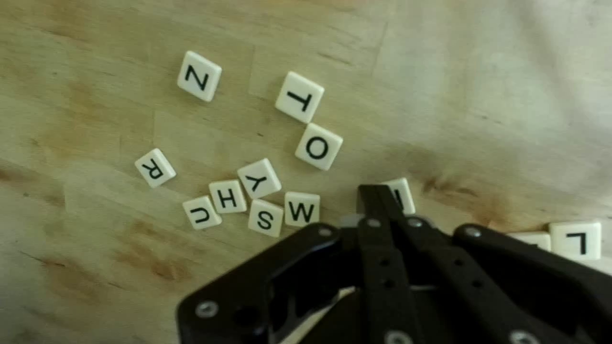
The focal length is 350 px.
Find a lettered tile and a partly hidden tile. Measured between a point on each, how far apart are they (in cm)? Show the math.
Lettered tile: pixel (300, 94), depth ≈ 16.3 cm
Partly hidden tile: pixel (266, 211), depth ≈ 19.2 cm
Difference in the image plane ≈ 6.1 cm
Depth difference = 19.2 − 16.3 = 2.9 cm
Straight-line distance = √(difference in the image plane² + depth difference²) = √(6.1² + 2.9²) = 6.8 cm
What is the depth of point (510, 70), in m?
0.141
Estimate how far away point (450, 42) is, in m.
0.143
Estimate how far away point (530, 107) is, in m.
0.145
